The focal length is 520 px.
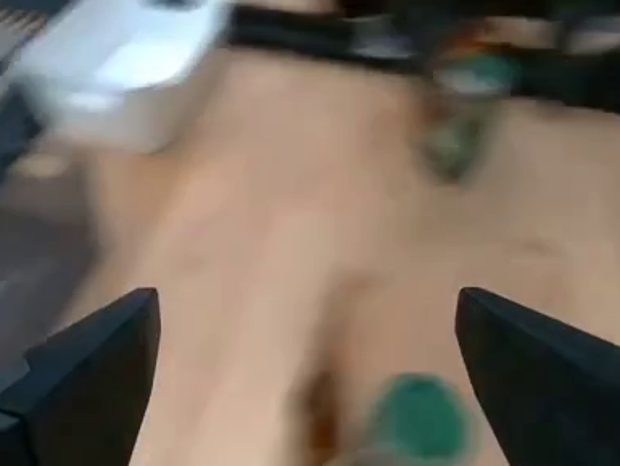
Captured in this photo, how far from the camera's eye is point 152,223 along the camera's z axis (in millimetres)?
426

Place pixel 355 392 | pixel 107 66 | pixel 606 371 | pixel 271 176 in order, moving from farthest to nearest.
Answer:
pixel 107 66 > pixel 271 176 > pixel 355 392 > pixel 606 371

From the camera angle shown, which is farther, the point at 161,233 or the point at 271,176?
the point at 271,176

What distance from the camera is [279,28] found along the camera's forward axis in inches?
23.94

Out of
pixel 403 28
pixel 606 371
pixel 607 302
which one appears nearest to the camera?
pixel 606 371

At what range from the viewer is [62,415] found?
6.4 centimetres

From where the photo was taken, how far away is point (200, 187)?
45.7 cm

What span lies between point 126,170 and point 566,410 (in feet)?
1.46

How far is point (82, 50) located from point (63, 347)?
0.53 metres

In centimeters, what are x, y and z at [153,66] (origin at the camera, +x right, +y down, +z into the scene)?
(-17.3, -18.3, 55.9)

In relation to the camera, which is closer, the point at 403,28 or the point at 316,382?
the point at 403,28

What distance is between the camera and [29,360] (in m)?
0.07

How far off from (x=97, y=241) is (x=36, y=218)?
61 mm

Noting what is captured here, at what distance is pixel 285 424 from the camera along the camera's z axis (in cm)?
33.1

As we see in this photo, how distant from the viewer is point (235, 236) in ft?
1.40

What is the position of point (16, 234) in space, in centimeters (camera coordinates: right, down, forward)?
(-24.0, 0.1, 40.4)

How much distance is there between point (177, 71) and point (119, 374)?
432 mm

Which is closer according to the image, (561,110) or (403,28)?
(403,28)

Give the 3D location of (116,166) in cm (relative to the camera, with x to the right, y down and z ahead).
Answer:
(-17.8, -6.1, 46.4)

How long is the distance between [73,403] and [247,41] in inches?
23.50

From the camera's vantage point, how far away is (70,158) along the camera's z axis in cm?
46.4

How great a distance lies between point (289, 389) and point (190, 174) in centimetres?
21.9

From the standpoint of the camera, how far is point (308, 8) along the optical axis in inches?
26.00
